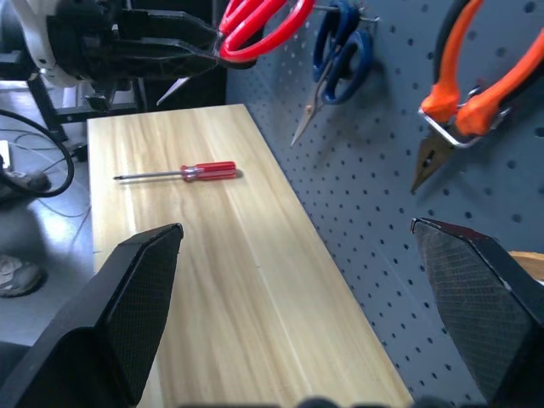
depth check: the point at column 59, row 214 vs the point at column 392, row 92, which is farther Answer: The point at column 59, row 214
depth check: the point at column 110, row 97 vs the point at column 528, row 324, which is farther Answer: The point at column 110, row 97
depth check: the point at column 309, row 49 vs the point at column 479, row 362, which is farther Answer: The point at column 309, row 49
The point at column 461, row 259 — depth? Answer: Approx. 0.079 meters
